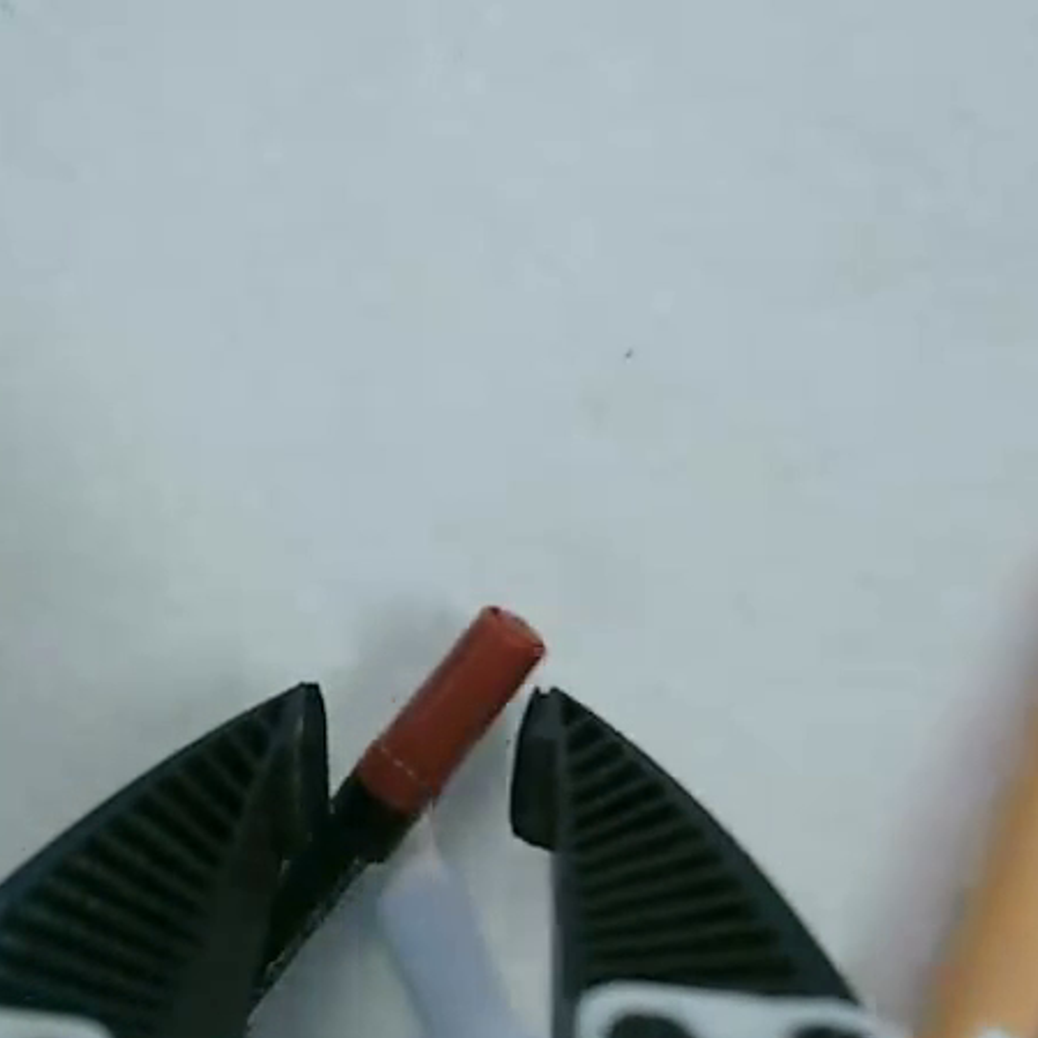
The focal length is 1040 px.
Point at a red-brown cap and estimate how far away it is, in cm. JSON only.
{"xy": [412, 761], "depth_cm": 13.2}
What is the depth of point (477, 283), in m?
0.151
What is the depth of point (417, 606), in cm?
15.2
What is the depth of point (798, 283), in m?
0.143
